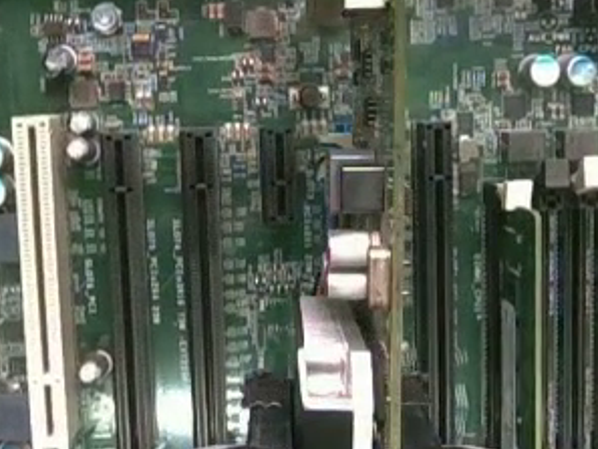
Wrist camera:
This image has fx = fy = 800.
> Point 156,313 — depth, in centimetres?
About 21.4 cm.
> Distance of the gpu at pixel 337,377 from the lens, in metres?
About 0.129 m.
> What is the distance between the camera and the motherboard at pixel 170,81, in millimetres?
About 205 mm.
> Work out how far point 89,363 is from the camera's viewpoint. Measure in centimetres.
About 20.6 cm.
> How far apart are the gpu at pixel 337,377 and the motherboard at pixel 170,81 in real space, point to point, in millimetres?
About 106 mm.
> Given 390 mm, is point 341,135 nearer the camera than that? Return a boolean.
True
